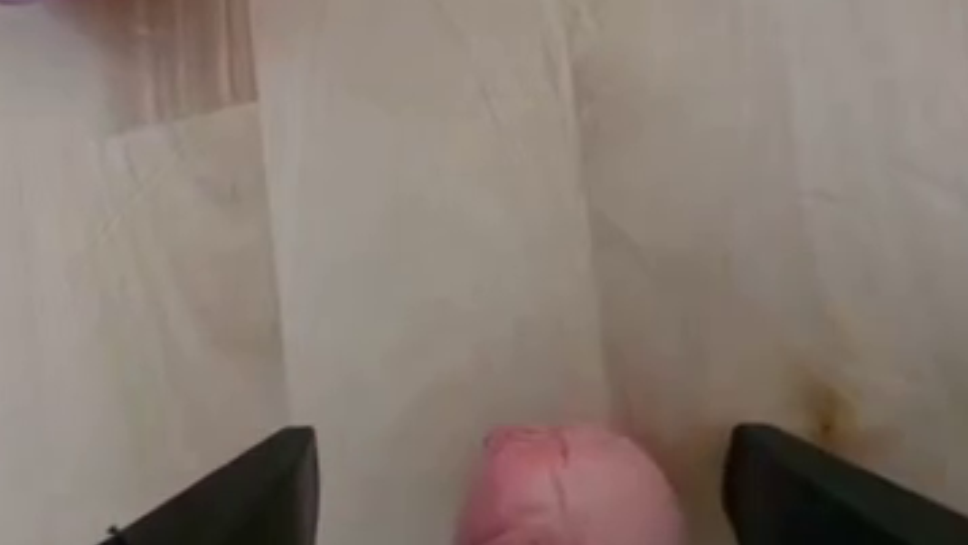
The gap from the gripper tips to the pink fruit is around 0.018 m.
